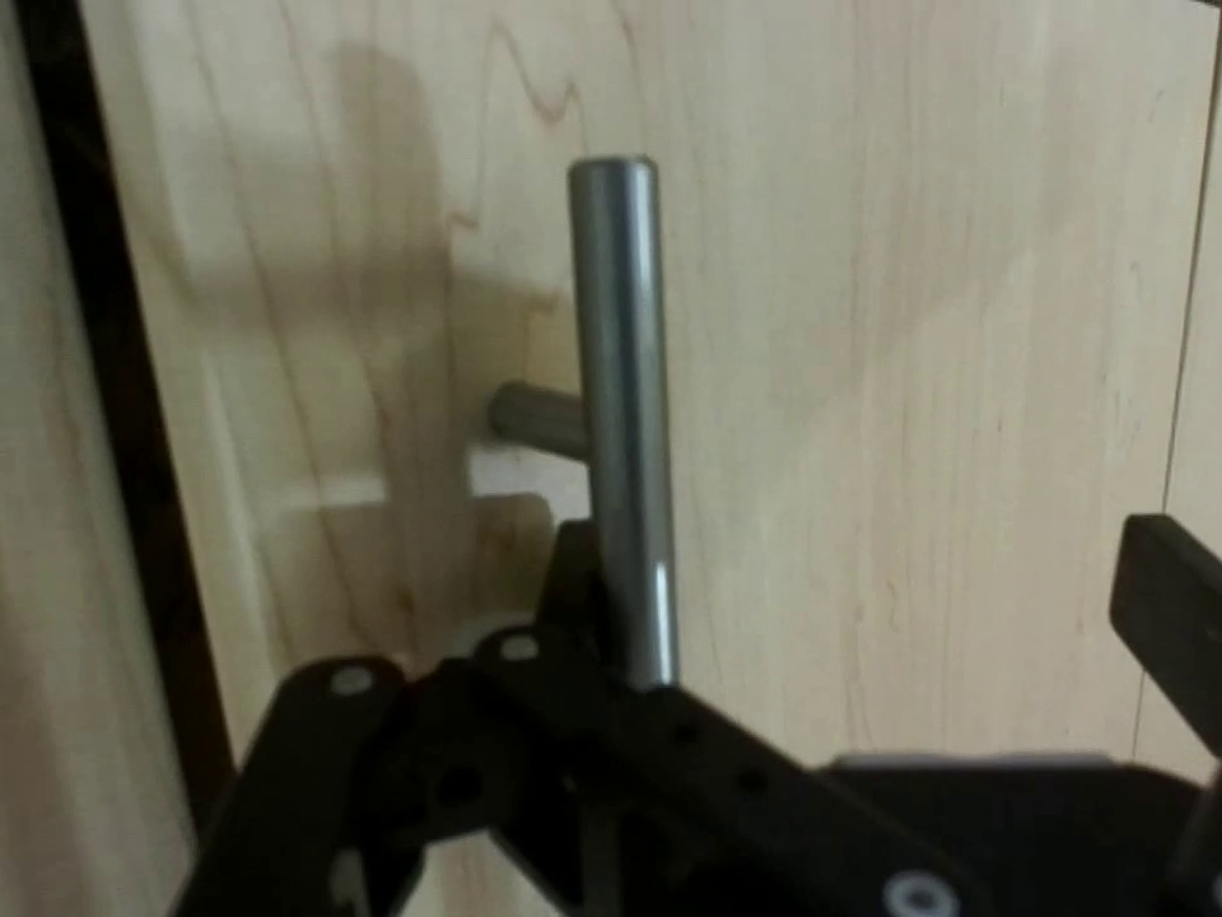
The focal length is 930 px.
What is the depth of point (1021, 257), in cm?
29.1
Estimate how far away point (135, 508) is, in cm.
15.2
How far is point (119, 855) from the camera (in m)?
0.151
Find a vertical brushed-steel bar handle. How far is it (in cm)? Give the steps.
Pixel: (611, 182)
Edges: (586, 425), (666, 420)
Apparent size = √((666 - 586)² + (425 - 420)²) = 80 px
Actual size ≈ 1.1 cm
Distance from the camera = focal length × actual size / apparent size = 930 × 1.1 / 80 = 12.8 cm
